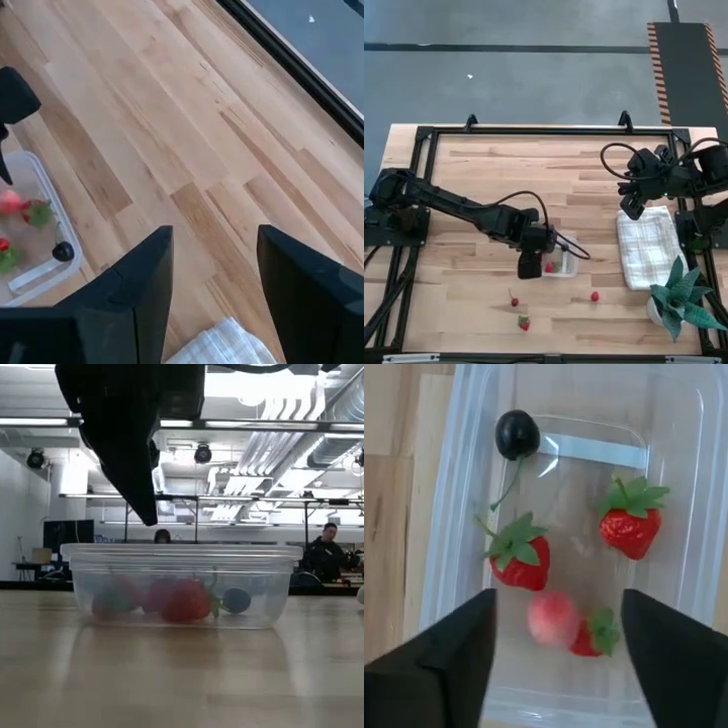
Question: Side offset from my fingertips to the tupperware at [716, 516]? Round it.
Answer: right 7 centimeters

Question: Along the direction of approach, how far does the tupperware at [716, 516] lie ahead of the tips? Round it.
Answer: 4 centimeters

